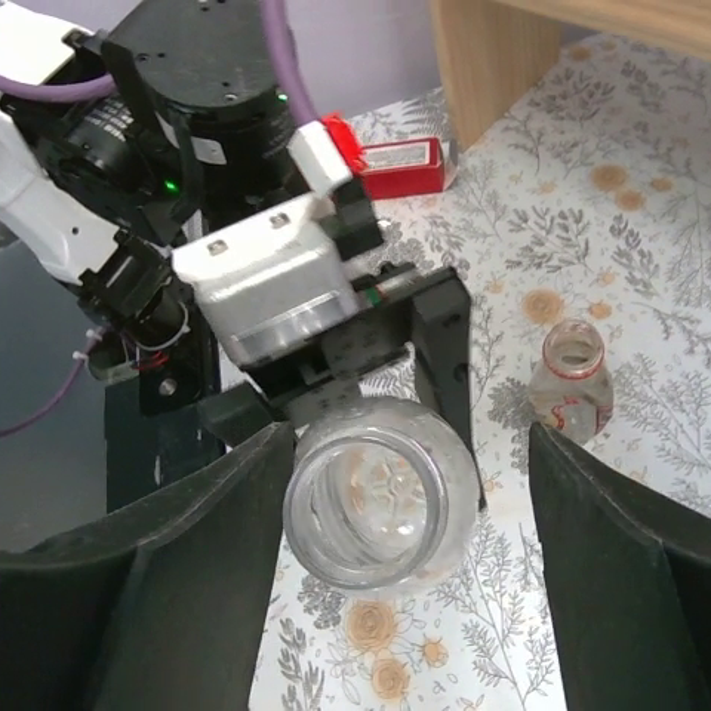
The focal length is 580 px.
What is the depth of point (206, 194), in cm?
24.2
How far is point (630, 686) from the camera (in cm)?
8.1
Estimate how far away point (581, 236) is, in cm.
60.3
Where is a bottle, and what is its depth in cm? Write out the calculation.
Location: (569, 388)
Opposite edges: (535, 367), (612, 393)
Apparent size = √((612 - 535)² + (393 - 367)²) = 81 px
Real size ≈ 6.2 cm
Distance from the camera = focal length × real size / apparent size = 580 × 6.2 / 81 = 44.4 cm
